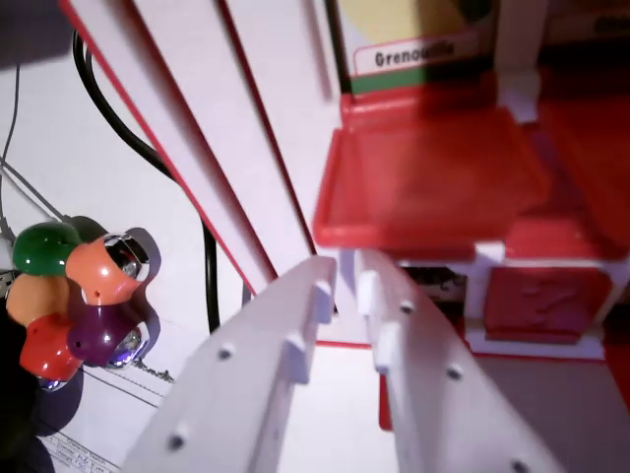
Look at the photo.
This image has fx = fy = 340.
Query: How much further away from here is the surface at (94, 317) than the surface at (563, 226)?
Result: 7.8 cm
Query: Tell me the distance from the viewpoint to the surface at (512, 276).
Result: 8.6 cm
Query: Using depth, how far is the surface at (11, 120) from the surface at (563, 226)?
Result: 26.1 cm
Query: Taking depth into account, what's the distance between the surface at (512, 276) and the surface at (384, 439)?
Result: 8.8 cm
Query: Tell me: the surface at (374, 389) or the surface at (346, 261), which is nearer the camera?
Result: the surface at (346, 261)
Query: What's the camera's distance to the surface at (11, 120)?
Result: 19.1 cm
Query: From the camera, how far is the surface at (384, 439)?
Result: 13.4 cm
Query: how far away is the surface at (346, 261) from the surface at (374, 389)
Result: 6.9 cm
